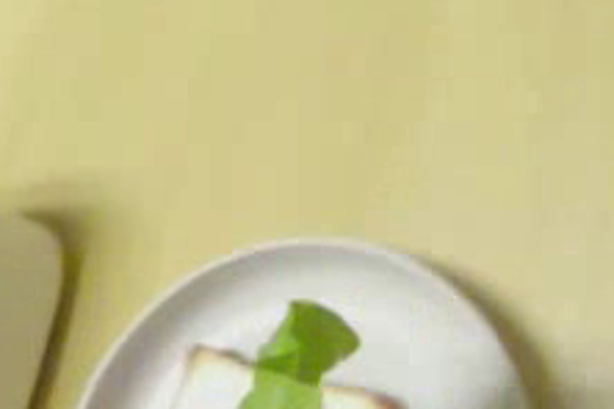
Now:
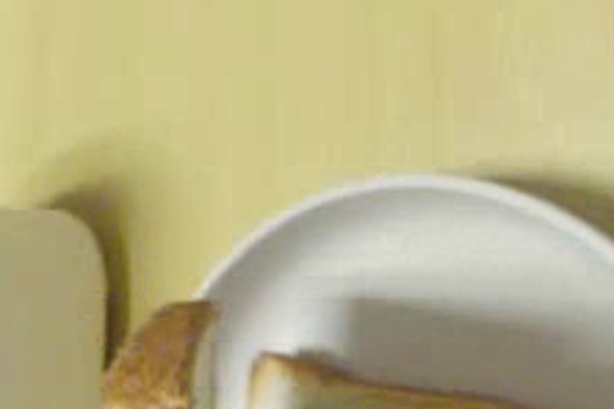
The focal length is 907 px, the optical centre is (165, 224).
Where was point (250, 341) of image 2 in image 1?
[186, 340]
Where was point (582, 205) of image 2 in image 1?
[442, 282]
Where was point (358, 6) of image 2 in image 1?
[318, 126]
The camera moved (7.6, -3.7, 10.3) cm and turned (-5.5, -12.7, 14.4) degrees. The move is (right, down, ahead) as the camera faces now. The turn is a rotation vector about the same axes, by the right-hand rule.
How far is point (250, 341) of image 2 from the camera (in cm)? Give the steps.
In image 1: (186, 340)
Lens distortion: too large to triangulate
Depth ≈ 27.7 cm
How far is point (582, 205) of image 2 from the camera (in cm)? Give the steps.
In image 1: (442, 282)
Lens distortion: too large to triangulate
Depth ≈ 20.5 cm
